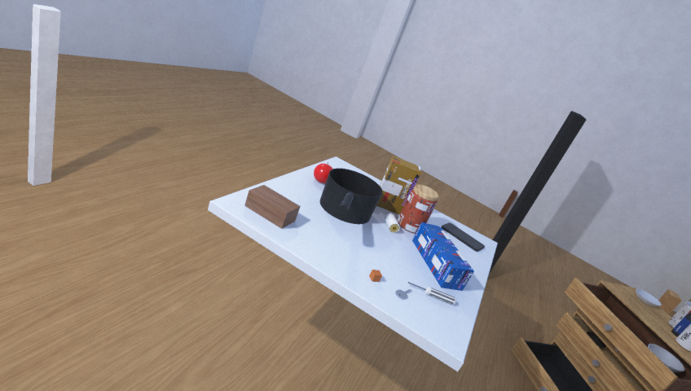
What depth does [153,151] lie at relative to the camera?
96.85 inches

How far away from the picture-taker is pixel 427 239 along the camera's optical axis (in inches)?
44.82

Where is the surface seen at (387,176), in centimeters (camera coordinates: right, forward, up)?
(13.5, 129.6, 6.1)

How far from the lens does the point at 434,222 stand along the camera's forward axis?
1.390 meters

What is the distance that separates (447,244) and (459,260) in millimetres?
68

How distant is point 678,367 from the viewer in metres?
1.543

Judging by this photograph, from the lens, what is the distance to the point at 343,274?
0.936 metres

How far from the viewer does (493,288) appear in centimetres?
245.7

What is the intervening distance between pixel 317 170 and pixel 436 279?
0.514m

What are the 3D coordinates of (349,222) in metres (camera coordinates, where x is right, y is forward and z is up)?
(0.013, 1.168, -0.079)

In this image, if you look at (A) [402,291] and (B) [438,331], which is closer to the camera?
(B) [438,331]

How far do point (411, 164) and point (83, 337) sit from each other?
1.163m

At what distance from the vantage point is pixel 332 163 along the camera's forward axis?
5.056 ft

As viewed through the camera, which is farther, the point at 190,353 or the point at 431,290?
the point at 190,353

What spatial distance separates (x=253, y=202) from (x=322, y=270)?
264 millimetres

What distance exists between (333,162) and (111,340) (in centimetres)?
95.1

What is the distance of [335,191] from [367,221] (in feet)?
0.464

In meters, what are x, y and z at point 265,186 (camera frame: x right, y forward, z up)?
(-0.213, 1.075, 0.023)

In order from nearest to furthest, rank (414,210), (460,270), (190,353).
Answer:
(460,270) → (414,210) → (190,353)

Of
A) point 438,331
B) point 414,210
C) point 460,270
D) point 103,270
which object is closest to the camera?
point 438,331

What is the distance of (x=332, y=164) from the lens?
1.534m

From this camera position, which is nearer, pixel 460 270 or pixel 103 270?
pixel 460 270

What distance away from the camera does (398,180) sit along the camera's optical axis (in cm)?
129.7
